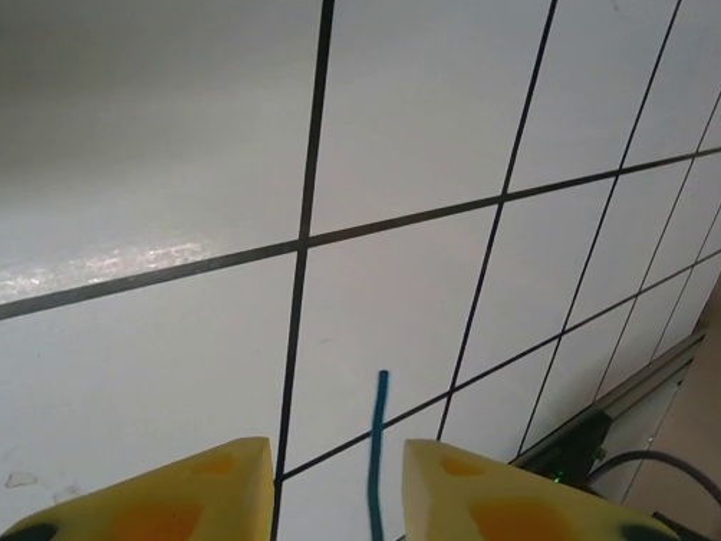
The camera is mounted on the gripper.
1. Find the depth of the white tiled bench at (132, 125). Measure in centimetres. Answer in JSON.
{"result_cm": 12.0}
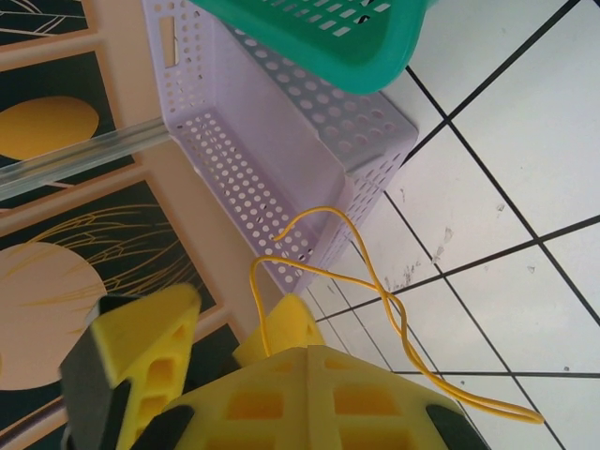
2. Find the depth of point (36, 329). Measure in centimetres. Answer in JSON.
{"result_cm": 64.3}
